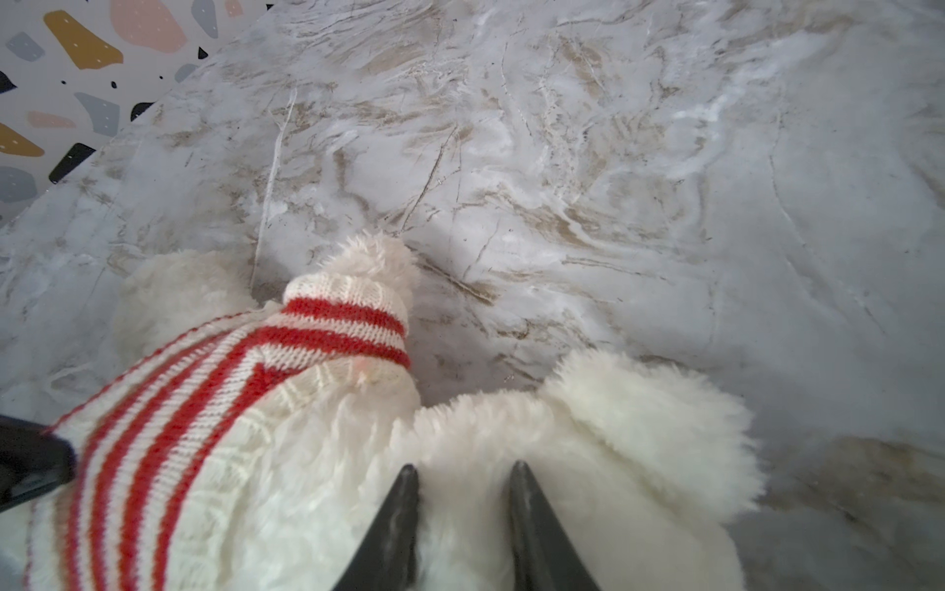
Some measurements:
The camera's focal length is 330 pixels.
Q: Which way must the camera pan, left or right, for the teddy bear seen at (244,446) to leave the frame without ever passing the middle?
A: Right.
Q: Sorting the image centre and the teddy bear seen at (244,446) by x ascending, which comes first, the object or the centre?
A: The object.
